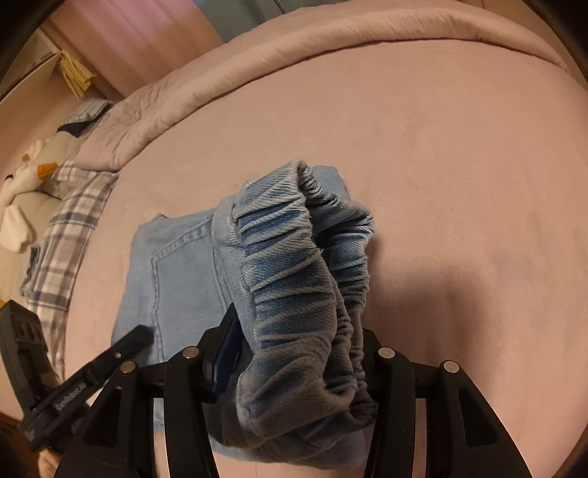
The camera's distance to the point at <153, 85> is greater than its distance to the point at <203, 177> by 53.2 cm.
The distance between the lens and the point at <349, 331> is 7.8 cm.
A straight line from the point at <209, 151> to the point at <203, 177> would be 6.5 cm long.
Looking through the camera, the point at <308, 268> is about 7.4 cm away.
A string stretched from the point at <153, 85> to the point at <263, 333> would measure 140.4 cm.
The point at <263, 333> appears at a camera distance of 7.1 cm.
